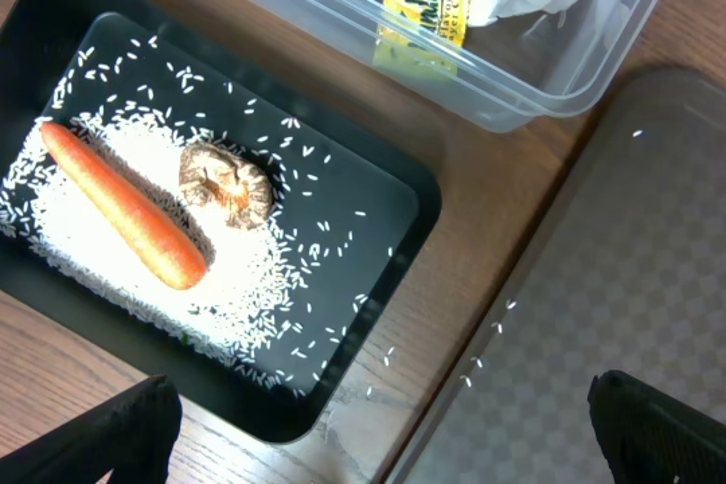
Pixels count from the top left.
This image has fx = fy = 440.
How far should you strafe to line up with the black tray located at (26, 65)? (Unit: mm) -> left by 224 mm
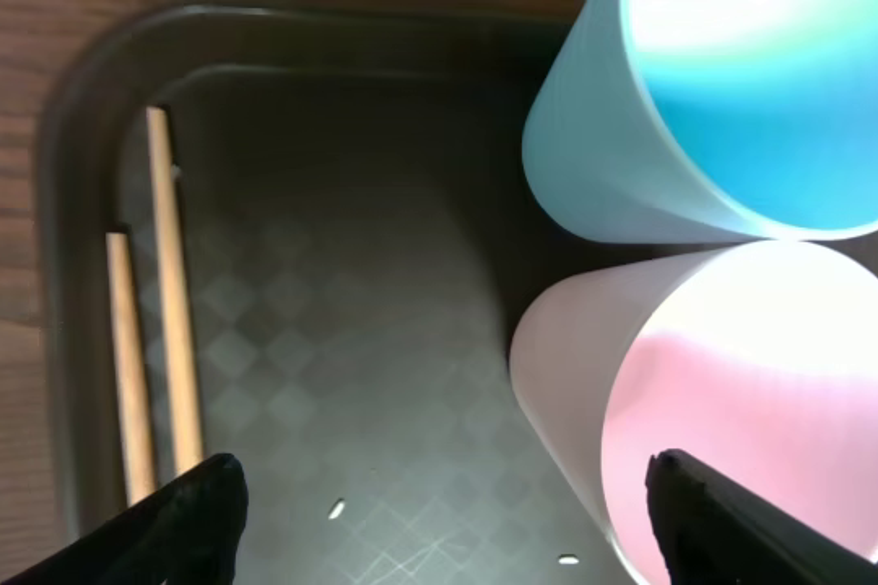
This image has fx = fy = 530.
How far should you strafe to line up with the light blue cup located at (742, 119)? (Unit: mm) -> right by 76 mm
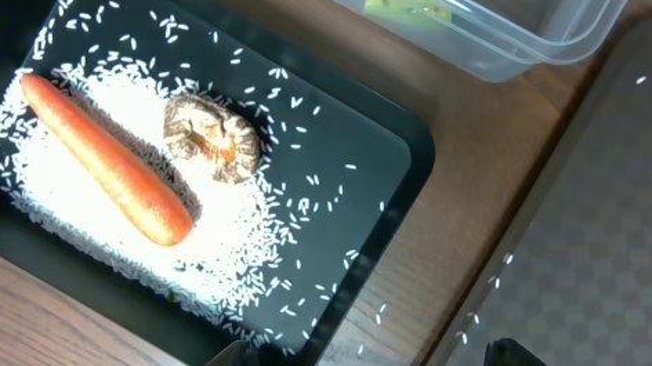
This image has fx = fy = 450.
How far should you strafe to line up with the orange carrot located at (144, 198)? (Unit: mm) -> left by 133 mm
